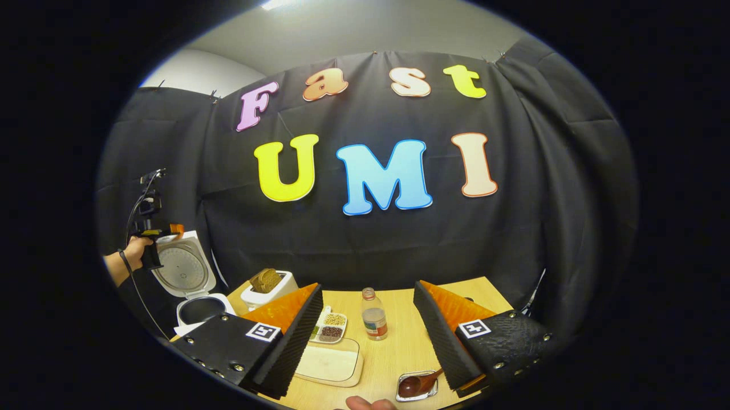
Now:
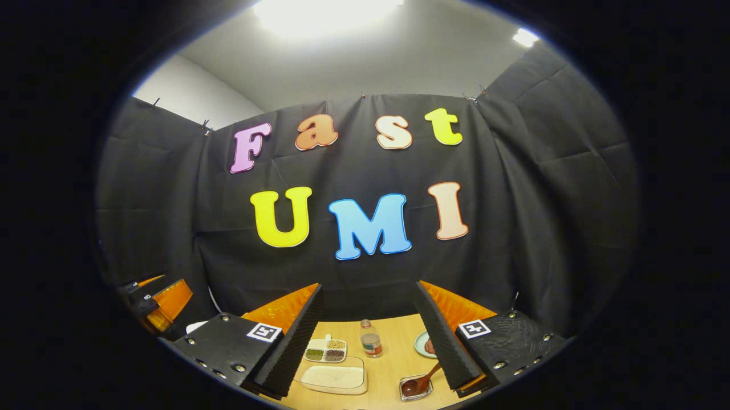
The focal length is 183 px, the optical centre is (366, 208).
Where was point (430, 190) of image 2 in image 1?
[453, 139]
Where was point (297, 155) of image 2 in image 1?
[304, 106]
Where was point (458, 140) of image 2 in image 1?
[481, 94]
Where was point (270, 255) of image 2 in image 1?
[273, 214]
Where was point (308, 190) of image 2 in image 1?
[314, 137]
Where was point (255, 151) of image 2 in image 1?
[261, 108]
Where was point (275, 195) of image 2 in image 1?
[279, 145]
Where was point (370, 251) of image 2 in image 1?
[384, 206]
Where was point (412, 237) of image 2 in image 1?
[433, 191]
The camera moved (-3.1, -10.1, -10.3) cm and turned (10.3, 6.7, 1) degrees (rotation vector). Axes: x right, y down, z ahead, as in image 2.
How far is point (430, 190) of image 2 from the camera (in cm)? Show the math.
Match in image 1: (453, 139)
Lens distortion: too large to triangulate
Estimated depth ≈ 82.5 cm
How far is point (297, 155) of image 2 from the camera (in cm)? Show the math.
Match in image 1: (304, 106)
Lens distortion: too large to triangulate
Estimated depth ≈ 83.5 cm
